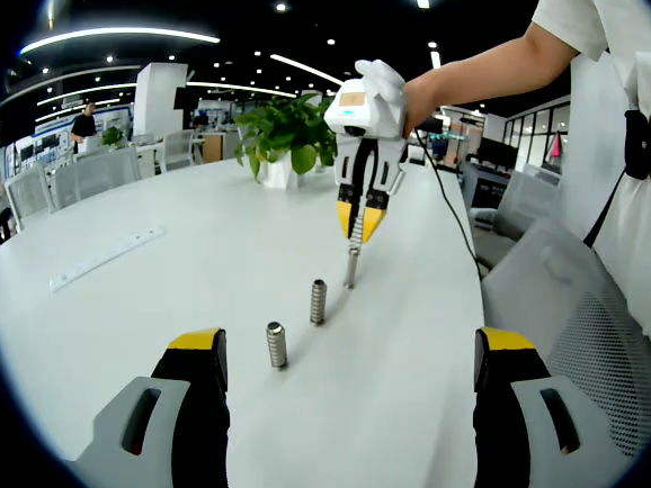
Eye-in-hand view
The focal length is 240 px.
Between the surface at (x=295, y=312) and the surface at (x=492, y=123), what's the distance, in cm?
719.7 centimeters

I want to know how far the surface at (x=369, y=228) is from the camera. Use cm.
27.5 centimeters

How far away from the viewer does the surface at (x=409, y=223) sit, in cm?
56.4 centimeters

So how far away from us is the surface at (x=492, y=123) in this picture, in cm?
471.4 centimeters

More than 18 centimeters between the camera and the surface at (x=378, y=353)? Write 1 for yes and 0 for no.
1

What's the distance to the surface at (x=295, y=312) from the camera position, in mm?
277 millimeters

